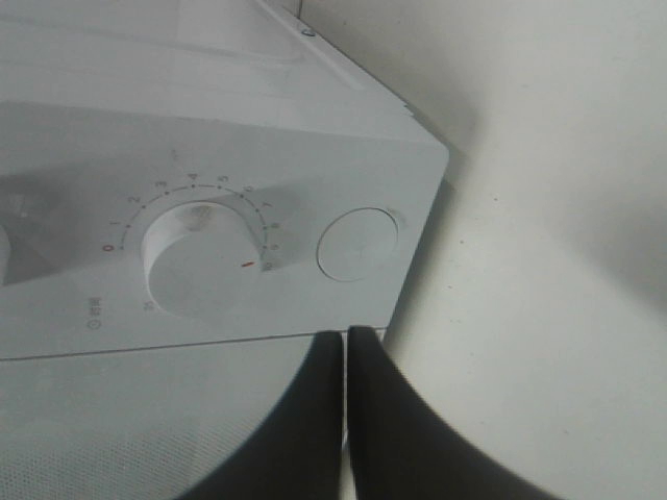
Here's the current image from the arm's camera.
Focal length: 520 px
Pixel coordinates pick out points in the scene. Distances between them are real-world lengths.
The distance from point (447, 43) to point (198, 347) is 16 centimetres.
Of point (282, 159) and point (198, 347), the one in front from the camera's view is point (282, 159).
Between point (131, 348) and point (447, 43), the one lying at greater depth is point (447, 43).
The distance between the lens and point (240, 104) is 17 centimetres.
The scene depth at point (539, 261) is 18 centimetres.
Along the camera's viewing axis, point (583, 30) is 17 centimetres out.
